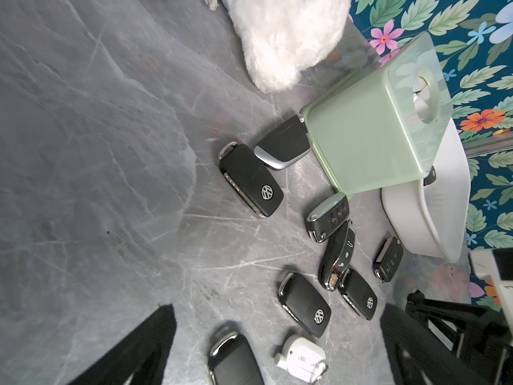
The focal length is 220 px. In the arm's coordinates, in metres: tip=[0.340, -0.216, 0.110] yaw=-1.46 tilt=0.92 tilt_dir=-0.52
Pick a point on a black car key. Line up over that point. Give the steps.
Black car key: pixel (244, 171)
Where the gripper would land: (208, 286)
Gap right in the picture ~ 0.018 m
Gap up in the picture ~ 0.087 m
Picture right, in the arm's axes = (cos(yaw), sin(yaw)) = (cos(-1.46), sin(-1.46)) = (0.111, -0.994)
Picture up, in the arm's axes = (-sin(yaw), cos(yaw)) = (0.994, 0.111)
Move = gap right * picture right + gap up * picture up = 0.018 * (0.111, -0.994) + 0.087 * (0.994, 0.111) = (0.088, -0.008) m
Target = tip + move = (0.340, -0.216) + (0.088, -0.008) = (0.428, -0.224) m
Distance to move = sqrt(0.088**2 + (-0.008)**2) = 0.088 m
Lined up to begin with (within 0.02 m)? 0.088 >= 0.02, so no
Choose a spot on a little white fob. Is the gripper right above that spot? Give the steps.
Little white fob: pixel (302, 356)
Where the gripper would land: (208, 286)
Gap right in the picture ~ 0.088 m
Gap up in the picture ~ -0.064 m
Picture right, in the arm's axes = (cos(yaw), sin(yaw)) = (cos(-1.46), sin(-1.46)) = (0.111, -0.994)
Picture up, in the arm's axes = (-sin(yaw), cos(yaw)) = (0.994, 0.111)
Move = gap right * picture right + gap up * picture up = 0.088 * (0.111, -0.994) + (-0.064) * (0.994, 0.111) = (-0.054, -0.095) m
Target = tip + move = (0.340, -0.216) + (-0.054, -0.095) = (0.286, -0.311) m
Distance to move = sqrt((-0.054)**2 + (-0.095)**2) = 0.109 m
Lined up (within 0.02 m)? 0.109 >= 0.02, so no
